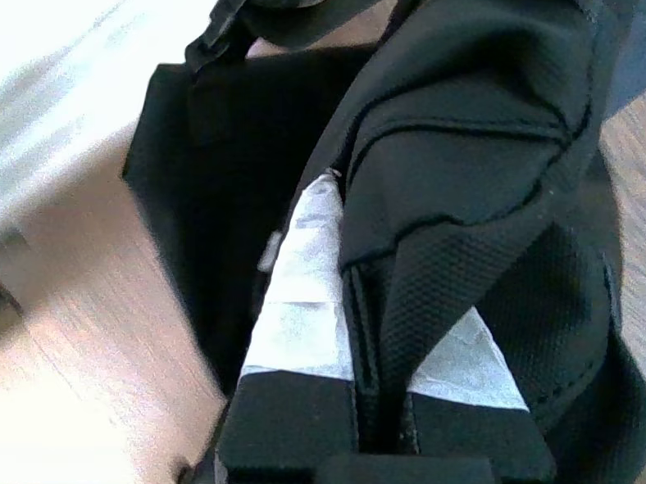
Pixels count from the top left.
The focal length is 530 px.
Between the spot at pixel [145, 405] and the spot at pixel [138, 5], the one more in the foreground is the spot at pixel [138, 5].
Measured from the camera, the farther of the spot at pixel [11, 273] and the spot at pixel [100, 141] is the spot at pixel [11, 273].
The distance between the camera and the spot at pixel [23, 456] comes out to eight hundred eighty millimetres.
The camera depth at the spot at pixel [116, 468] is eight hundred forty-three millimetres.
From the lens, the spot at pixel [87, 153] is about five hundred thirty-two millimetres away.
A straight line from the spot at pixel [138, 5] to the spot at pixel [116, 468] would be seven hundred ten millimetres long.
